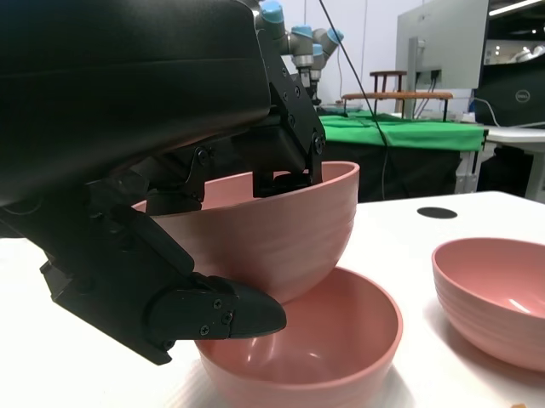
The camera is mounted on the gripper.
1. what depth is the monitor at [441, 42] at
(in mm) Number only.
1390
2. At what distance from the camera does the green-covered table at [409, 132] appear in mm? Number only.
937
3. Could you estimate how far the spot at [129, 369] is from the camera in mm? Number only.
230
